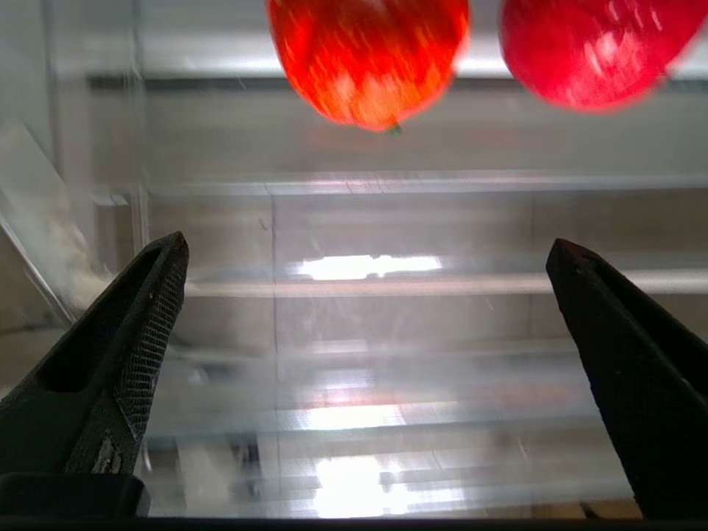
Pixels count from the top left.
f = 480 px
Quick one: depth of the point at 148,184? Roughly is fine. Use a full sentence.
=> In camera coordinates, the point at 148,184 has a depth of 30 cm.
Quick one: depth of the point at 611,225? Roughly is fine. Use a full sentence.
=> In camera coordinates, the point at 611,225 has a depth of 32 cm.
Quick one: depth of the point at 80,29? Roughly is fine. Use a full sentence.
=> In camera coordinates, the point at 80,29 has a depth of 25 cm.
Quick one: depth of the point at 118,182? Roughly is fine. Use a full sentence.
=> In camera coordinates, the point at 118,182 has a depth of 29 cm.
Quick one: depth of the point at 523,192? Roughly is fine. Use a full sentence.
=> In camera coordinates, the point at 523,192 has a depth of 32 cm.
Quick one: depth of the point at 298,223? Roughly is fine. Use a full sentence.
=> In camera coordinates, the point at 298,223 has a depth of 32 cm.
